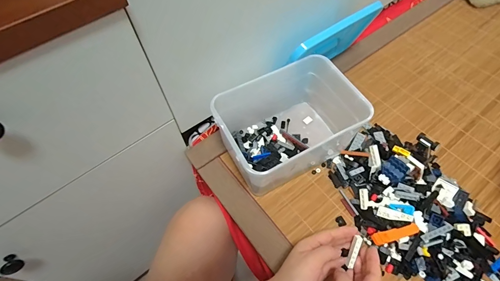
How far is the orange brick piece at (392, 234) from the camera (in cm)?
41.0
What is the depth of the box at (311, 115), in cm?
47.4
